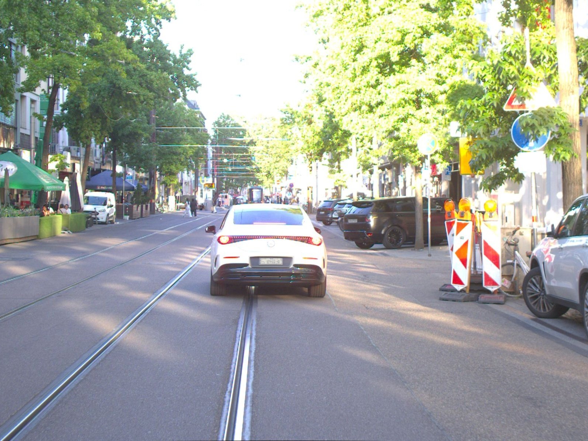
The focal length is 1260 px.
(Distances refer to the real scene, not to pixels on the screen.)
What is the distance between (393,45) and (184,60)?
32.7 meters

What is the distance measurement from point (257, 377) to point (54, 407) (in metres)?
2.09

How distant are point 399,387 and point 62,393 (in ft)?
9.05

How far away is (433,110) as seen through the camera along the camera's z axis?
40.8 metres

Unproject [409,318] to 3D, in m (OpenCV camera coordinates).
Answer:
(1.53, 1.29, 16.75)

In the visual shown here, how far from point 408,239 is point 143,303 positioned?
24304 mm

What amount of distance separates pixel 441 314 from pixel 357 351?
4824 mm

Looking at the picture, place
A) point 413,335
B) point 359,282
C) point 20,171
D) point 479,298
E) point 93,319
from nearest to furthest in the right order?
1. point 413,335
2. point 93,319
3. point 479,298
4. point 359,282
5. point 20,171

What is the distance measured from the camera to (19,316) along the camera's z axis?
53.4ft

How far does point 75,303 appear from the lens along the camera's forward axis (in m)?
18.2

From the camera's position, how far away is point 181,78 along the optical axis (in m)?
67.1

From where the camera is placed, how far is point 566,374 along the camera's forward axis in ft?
38.2

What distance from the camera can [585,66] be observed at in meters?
20.1

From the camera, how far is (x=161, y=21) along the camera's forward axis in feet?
231

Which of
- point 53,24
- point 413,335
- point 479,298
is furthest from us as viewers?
point 53,24

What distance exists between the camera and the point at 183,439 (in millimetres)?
8045

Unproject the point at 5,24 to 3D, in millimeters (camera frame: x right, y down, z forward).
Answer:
(-9211, -6238, 40050)

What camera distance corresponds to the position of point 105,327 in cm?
1484

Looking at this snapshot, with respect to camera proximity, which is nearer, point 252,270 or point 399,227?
point 252,270

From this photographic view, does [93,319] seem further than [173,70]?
No

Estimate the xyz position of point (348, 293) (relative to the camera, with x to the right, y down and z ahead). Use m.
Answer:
(0.91, 1.21, 21.14)

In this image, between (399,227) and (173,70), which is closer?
(399,227)

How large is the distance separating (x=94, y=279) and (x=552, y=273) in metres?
10.0
